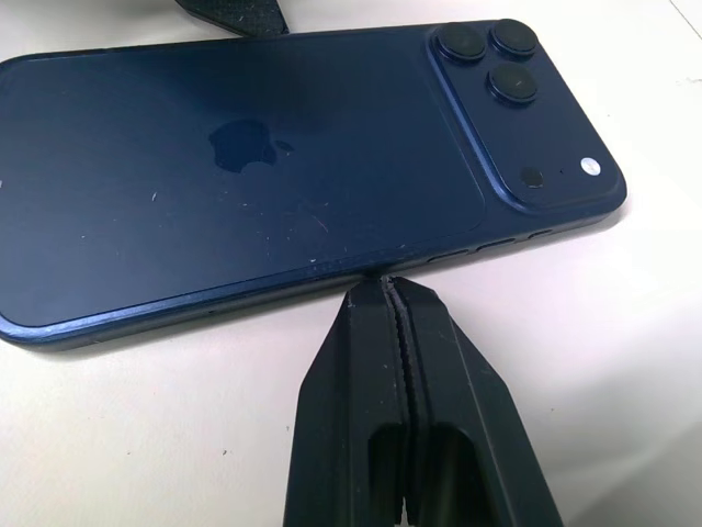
**What distance separates the spot at (506, 242) from the camera?**
0.112m

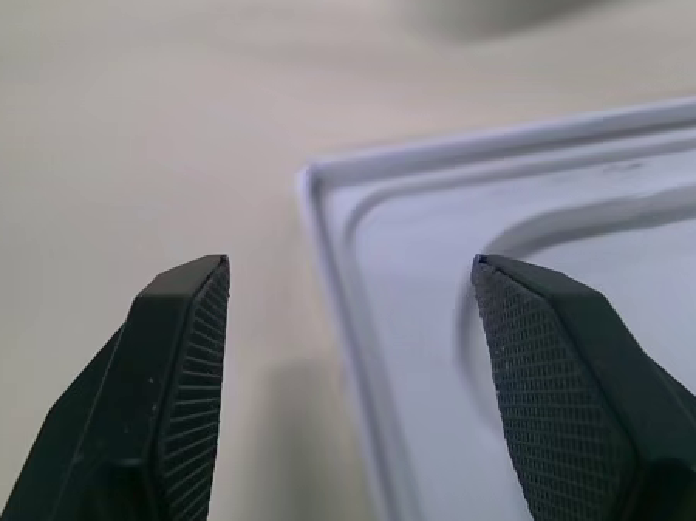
**What distance separates the spot at (672, 252) from the camera?**
0.138m

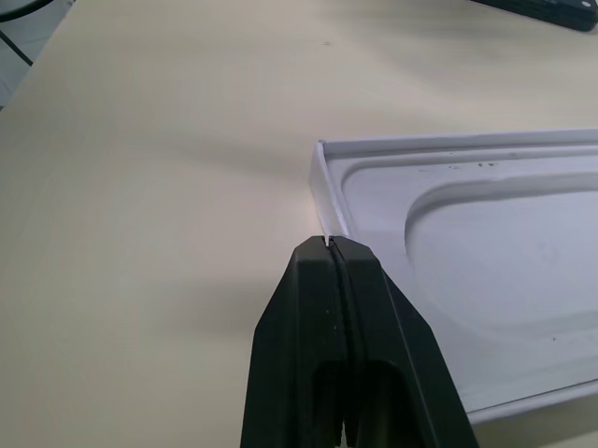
**What distance separates the spot at (377, 312) from the camera?**
0.065m

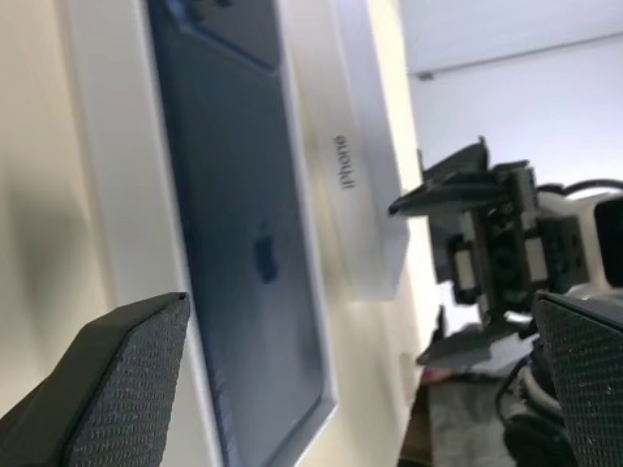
**What distance separates the spot at (65, 11) from the camera?**
0.131m

